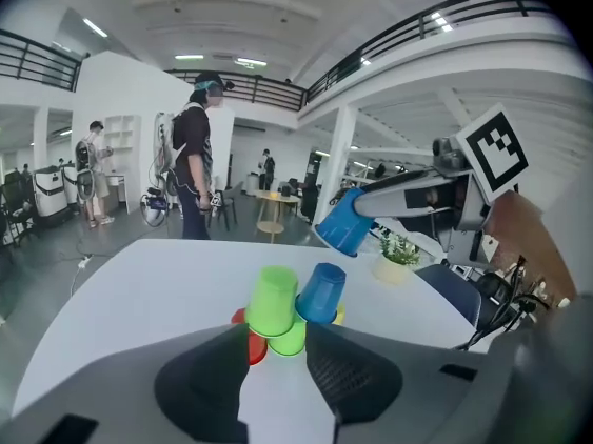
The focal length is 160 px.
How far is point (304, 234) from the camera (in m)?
3.402
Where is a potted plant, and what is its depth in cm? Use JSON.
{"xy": [398, 255], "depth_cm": 50.4}
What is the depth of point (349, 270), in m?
0.559
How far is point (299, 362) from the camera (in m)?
0.243
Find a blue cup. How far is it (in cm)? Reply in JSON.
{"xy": [316, 303], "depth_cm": 22.1}
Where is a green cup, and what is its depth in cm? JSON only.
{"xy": [270, 315], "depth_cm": 19.6}
